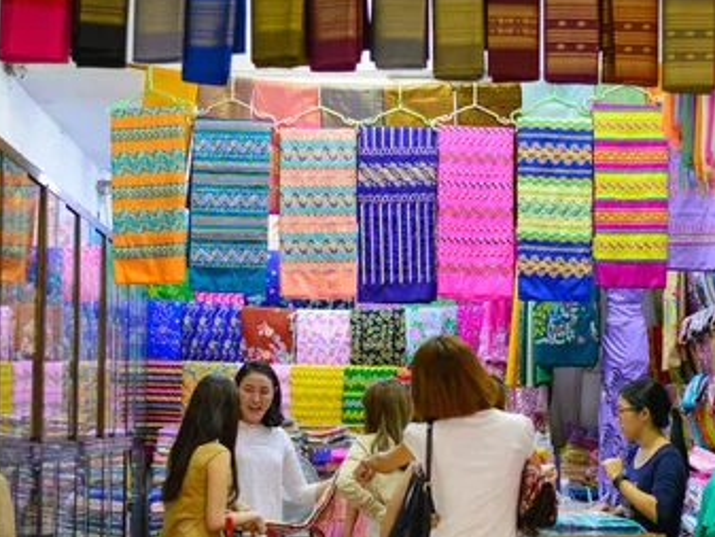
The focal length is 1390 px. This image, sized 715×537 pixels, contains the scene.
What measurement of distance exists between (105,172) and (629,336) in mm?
7352

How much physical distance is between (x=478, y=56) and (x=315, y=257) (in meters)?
1.86

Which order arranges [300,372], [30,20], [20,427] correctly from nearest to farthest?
[30,20] < [20,427] < [300,372]

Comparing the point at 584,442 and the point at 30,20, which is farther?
the point at 584,442

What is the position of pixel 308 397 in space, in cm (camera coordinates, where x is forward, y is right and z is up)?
(1007, -35, -93)

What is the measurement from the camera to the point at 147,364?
10.4 metres

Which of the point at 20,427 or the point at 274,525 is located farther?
the point at 274,525

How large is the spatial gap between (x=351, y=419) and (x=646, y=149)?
13.5 ft

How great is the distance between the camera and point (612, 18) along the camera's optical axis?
5.20 metres

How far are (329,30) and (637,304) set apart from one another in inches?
195

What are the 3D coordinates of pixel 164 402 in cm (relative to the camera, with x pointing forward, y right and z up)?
(1039, -143, -99)

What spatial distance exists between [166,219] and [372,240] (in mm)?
1003

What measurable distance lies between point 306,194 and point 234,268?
503 mm

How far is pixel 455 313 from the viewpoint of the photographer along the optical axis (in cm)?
1034

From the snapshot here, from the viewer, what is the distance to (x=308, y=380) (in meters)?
10.1

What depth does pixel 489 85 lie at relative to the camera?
6964mm

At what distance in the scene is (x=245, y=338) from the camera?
10360 millimetres

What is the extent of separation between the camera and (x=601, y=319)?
32.3ft

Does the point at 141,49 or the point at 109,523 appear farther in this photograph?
the point at 109,523

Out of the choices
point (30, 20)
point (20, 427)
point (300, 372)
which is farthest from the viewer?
point (300, 372)

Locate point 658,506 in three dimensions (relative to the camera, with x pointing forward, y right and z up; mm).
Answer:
(6100, 1324, -1045)

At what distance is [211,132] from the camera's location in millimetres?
6818

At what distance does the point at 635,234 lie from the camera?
21.7 feet
